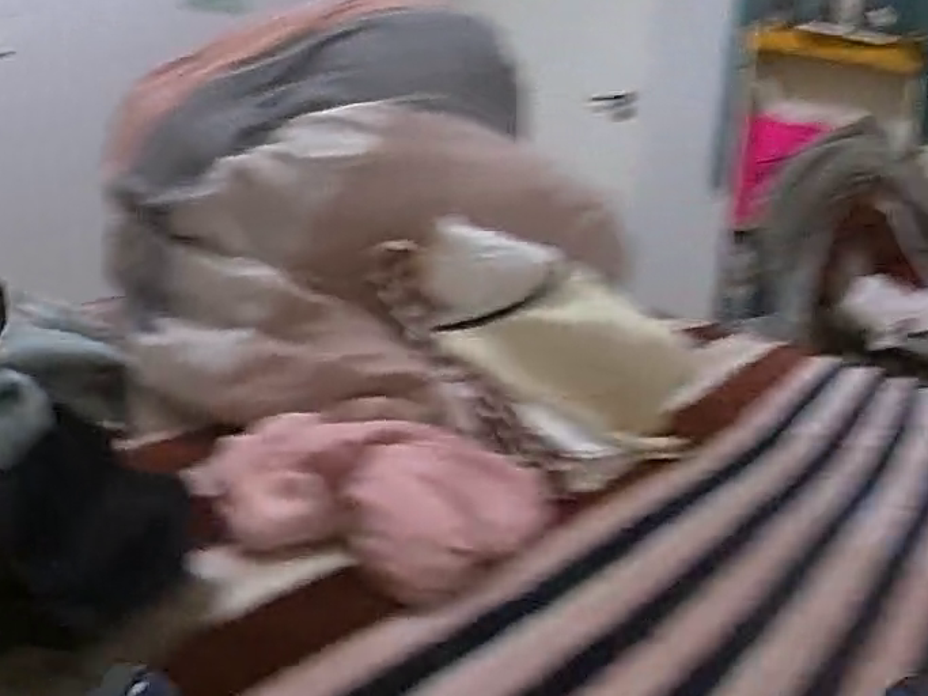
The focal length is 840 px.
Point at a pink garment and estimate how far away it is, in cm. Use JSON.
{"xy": [420, 503], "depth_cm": 58.8}
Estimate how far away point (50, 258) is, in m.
2.163
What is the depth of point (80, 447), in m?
0.422
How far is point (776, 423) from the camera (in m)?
1.047
